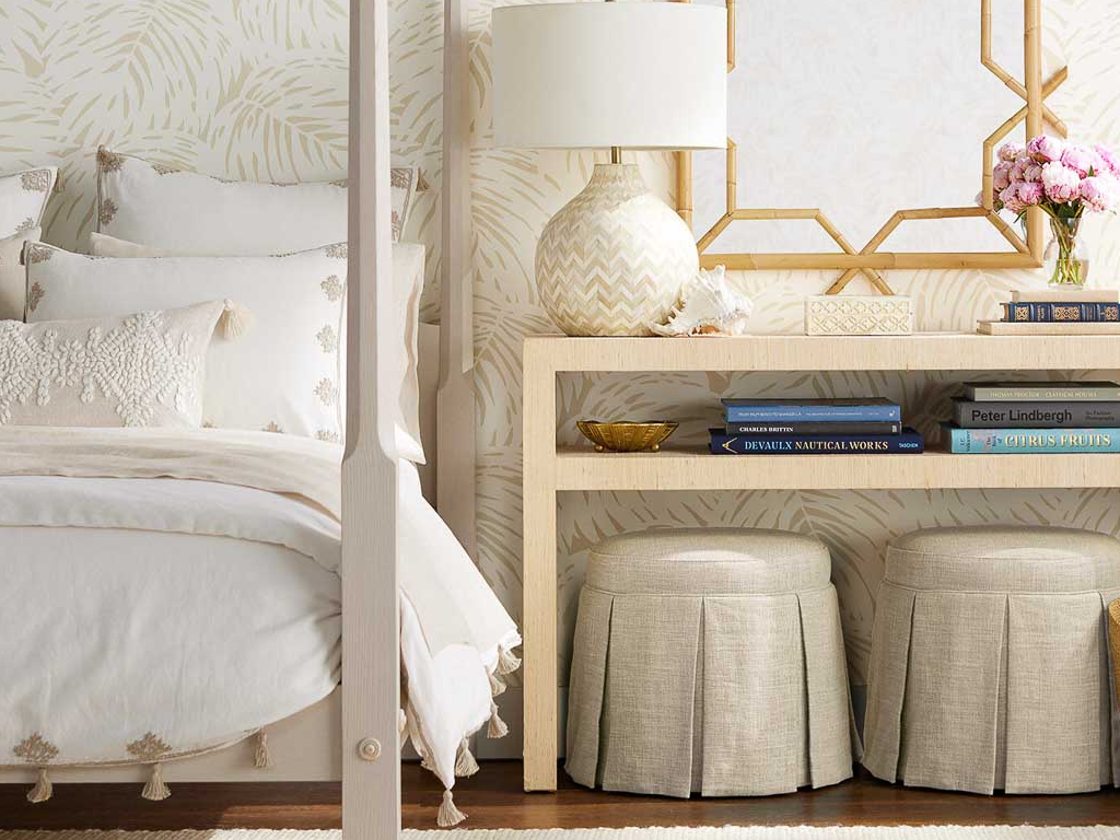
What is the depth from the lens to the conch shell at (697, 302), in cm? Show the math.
Edges: (654, 325), (746, 325)
Physical size across the line of sight ≈ 18.1 cm
Size in pixels = 746 − 654 = 92 px
Focal length ≈ 1630 px
Depth = focal length × physical size ÷ size in pixels = 1630 × 18.1 ÷ 92 = 320.7 cm
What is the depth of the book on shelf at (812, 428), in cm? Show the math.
Edges: (721, 427), (903, 427)
Physical size across the line of sight ≈ 35.1 cm
Size in pixels = 903 − 721 = 182 px
Depth = focal length × physical size ÷ size in pixels = 1630 × 35.1 ÷ 182 = 314.4 cm
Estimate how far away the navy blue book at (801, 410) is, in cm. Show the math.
Edges: (722, 413), (902, 411)
Physical size across the line of sight ≈ 35.0 cm
Size in pixels = √((902 − 722)² + (413 − 411)²) = 180 px
Depth = focal length × physical size ÷ size in pixels = 1630 × 35.0 ÷ 180 = 316.9 cm
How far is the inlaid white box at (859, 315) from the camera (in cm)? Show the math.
Edges: (804, 315), (914, 315)
Physical size across the line of sight ≈ 21.9 cm
Size in pixels = 914 − 804 = 110 px
Depth = focal length × physical size ÷ size in pixels = 1630 × 21.9 ÷ 110 = 324.5 cm
